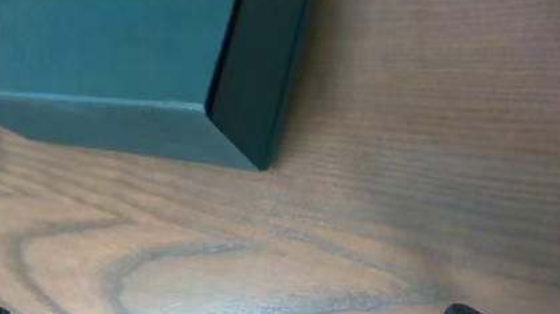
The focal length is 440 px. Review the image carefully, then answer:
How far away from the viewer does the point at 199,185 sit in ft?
0.900

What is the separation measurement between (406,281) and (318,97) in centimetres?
11.7

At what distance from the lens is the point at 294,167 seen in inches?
10.31

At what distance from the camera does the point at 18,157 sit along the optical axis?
0.327 meters

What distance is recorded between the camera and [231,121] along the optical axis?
21.4cm

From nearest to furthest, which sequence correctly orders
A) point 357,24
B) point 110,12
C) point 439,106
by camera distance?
point 110,12
point 439,106
point 357,24

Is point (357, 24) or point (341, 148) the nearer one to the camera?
point (341, 148)

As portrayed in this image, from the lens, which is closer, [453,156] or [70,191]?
[453,156]

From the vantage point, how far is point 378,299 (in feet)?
0.739

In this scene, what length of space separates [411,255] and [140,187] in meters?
0.173

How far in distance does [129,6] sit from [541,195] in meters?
0.223

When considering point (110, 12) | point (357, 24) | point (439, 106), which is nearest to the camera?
point (110, 12)

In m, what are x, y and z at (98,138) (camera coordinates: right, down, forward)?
(-0.120, -0.012, 0.275)

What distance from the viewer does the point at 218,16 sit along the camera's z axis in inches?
7.90

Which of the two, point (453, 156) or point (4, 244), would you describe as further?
point (4, 244)

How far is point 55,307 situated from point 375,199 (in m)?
0.218

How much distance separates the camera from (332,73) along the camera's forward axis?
27.7 cm

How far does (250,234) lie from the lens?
0.254 meters

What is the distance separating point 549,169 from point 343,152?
0.098 metres

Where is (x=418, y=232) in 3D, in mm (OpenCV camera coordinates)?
(70, 39, 232)

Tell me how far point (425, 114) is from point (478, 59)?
4.1 cm

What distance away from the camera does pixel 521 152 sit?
23.3 cm

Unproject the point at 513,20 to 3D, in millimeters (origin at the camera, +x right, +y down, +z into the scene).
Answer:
(125, -73, 258)
